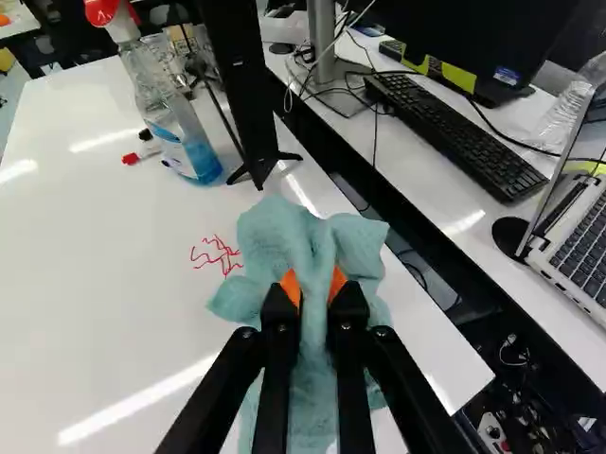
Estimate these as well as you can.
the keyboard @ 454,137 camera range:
0.443 meters
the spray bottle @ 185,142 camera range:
0.343 meters
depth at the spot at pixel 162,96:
0.303 meters
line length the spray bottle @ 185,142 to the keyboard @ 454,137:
0.488 meters
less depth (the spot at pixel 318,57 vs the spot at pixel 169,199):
the spot at pixel 169,199
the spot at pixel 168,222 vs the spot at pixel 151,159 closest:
the spot at pixel 168,222
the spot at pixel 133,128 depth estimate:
0.512 meters
